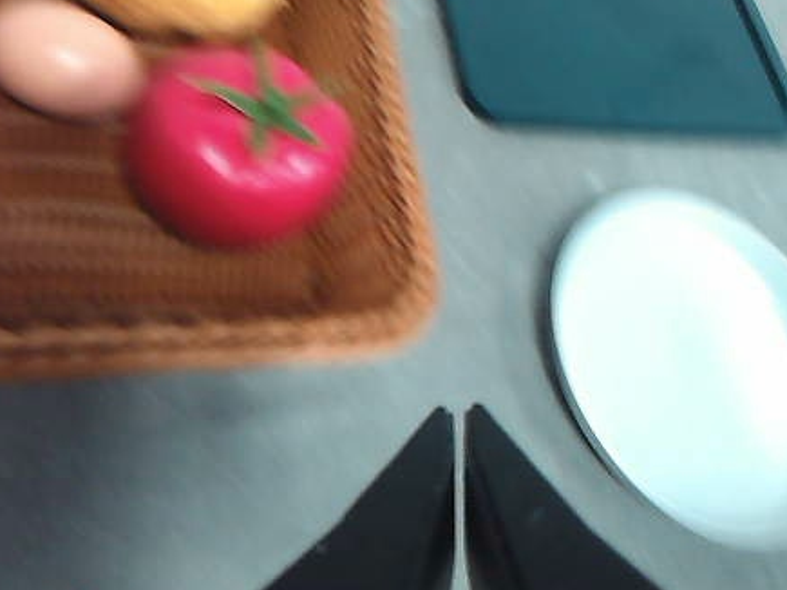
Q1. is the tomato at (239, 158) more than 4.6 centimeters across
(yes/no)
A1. Yes.

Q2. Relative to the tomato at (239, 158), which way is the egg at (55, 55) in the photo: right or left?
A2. Left.

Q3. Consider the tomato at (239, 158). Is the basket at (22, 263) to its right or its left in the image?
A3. Left.

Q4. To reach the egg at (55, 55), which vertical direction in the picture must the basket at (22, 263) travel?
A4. Up.

